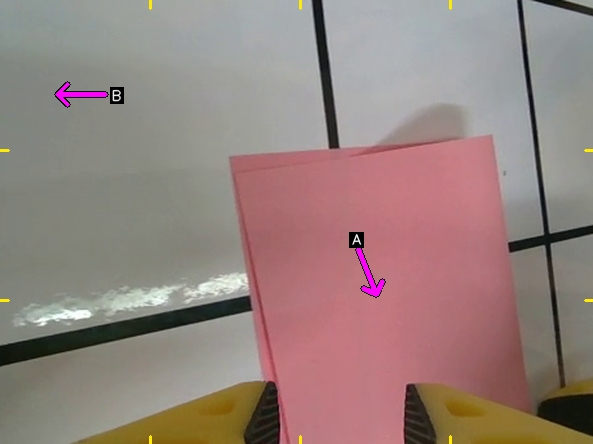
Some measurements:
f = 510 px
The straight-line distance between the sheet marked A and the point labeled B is 3.8 inches.
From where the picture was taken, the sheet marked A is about 6.0 inches away.
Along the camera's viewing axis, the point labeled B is 4.4 inches out.
